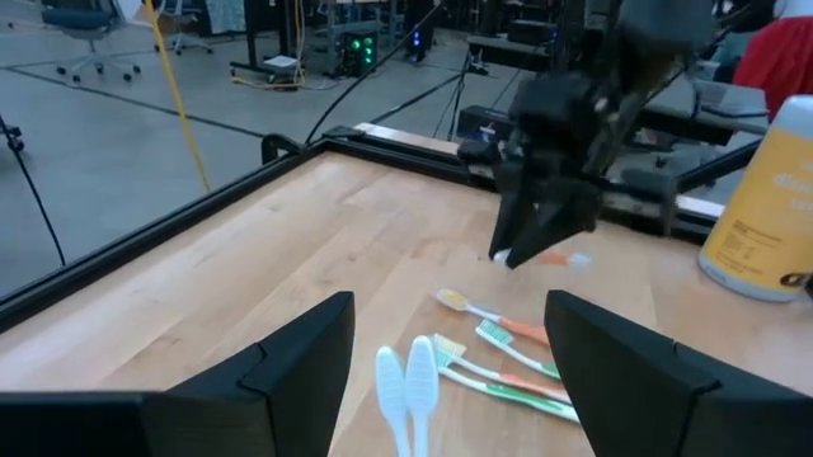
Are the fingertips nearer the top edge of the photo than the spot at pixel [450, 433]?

yes

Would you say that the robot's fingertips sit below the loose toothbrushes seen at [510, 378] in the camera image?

no

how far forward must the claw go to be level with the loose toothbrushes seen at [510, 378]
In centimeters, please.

18.7 cm

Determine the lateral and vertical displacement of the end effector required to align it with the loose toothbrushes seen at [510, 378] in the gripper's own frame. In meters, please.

right 0.074 m, down 0.179 m

